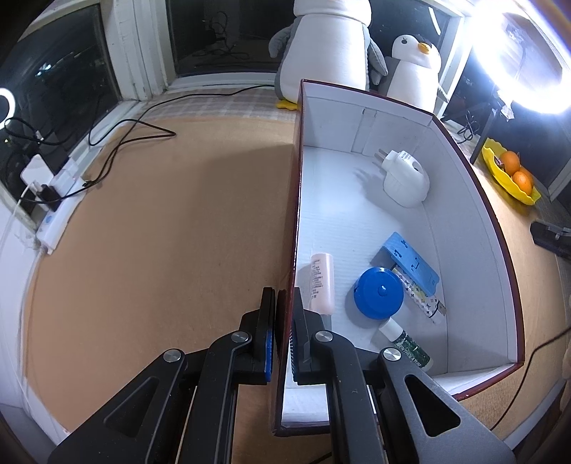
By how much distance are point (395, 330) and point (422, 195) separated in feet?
0.550

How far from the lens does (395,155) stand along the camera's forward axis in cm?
23.3

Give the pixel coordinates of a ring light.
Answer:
(528, 54)

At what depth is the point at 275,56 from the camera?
30.1cm

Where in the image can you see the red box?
[298,200]

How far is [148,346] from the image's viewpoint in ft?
0.517

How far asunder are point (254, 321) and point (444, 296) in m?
0.221

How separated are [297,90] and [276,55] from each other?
86 mm

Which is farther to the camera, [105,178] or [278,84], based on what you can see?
[278,84]

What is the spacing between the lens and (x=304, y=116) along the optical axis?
25.7 centimetres

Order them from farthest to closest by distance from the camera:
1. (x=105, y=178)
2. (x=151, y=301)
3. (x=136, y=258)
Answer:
1. (x=105, y=178)
2. (x=136, y=258)
3. (x=151, y=301)

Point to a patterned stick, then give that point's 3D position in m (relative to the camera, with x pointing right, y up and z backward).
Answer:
(425,298), at (0.146, -0.062, -0.182)

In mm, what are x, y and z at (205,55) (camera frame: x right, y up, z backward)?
(-189, 452, -381)

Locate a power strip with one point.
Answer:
[55, 229]

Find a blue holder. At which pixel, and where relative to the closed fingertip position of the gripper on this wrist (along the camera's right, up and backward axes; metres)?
(410, 262), offset (0.133, 0.009, -0.066)

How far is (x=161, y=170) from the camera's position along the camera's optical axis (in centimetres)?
26.7

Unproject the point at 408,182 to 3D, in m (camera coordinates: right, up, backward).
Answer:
(0.150, 0.065, -0.224)

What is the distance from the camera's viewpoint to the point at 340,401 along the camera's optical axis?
0.157 ft

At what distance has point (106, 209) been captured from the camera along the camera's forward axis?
23.0 centimetres

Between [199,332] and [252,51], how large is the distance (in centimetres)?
59.2

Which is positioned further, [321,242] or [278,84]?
[278,84]

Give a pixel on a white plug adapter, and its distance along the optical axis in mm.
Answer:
(405, 178), 224 mm

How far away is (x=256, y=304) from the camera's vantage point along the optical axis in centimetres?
18.7
